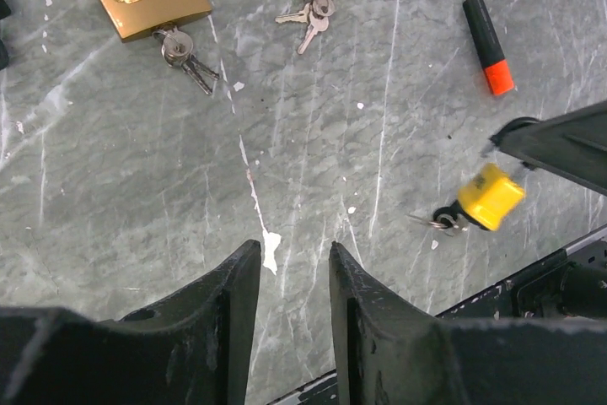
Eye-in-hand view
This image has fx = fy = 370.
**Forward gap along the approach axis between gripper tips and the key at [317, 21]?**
23.6 cm

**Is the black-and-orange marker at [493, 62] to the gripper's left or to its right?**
right

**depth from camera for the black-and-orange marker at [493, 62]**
38.8 cm

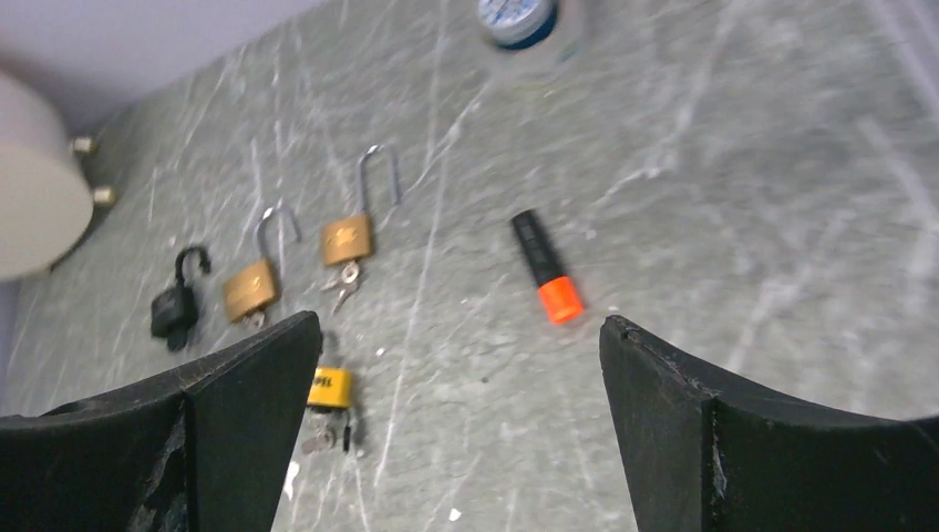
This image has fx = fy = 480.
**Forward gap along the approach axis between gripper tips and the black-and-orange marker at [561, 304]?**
14.9 cm

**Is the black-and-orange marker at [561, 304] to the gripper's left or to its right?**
right

